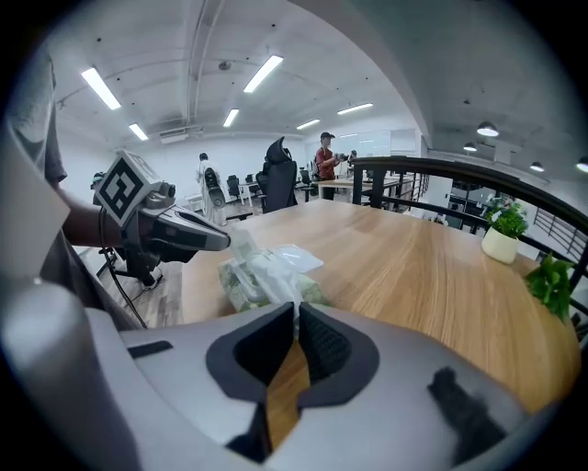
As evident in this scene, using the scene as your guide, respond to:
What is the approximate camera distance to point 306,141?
5394 millimetres

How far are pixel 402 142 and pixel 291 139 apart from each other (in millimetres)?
4243

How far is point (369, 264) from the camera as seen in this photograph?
0.275 meters

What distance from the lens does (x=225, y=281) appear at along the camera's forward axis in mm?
189

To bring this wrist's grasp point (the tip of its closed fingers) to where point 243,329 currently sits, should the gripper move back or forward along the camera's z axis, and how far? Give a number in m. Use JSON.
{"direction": "back", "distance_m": 0.044}

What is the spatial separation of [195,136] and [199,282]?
6.279 m

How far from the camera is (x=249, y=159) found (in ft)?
17.257

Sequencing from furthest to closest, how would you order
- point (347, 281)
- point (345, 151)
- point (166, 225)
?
point (345, 151) > point (347, 281) > point (166, 225)

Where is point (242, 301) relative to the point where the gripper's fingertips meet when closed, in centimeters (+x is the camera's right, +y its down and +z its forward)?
(-5.7, 2.4, 4.1)

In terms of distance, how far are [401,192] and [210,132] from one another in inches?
246.26

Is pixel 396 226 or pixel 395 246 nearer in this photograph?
pixel 395 246

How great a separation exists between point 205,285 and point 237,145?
20.706 ft

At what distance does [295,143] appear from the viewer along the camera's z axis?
5.360 m

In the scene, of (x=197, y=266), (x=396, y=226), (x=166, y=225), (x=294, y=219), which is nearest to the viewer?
(x=166, y=225)

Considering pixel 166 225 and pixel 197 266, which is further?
pixel 197 266

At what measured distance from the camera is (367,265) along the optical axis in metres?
0.274

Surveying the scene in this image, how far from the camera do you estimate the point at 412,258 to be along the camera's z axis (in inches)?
10.56

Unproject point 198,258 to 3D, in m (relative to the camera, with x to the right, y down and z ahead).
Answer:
(-0.281, 0.068, 0.351)

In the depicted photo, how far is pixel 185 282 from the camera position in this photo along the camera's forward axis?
0.260m

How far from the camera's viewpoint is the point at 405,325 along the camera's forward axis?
0.478 ft

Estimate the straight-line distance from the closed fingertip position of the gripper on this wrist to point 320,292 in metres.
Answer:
0.079

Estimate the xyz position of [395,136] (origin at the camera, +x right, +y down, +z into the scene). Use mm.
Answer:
(3235, -3227, 3401)

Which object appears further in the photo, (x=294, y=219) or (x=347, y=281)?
(x=294, y=219)

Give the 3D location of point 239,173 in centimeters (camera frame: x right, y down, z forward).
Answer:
(-238.3, -258.8, 529.3)

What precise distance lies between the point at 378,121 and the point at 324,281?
558.0 cm

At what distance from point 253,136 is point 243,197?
8.608 feet

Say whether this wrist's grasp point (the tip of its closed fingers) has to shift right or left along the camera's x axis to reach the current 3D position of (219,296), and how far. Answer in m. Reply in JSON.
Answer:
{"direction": "left", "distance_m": 0.137}
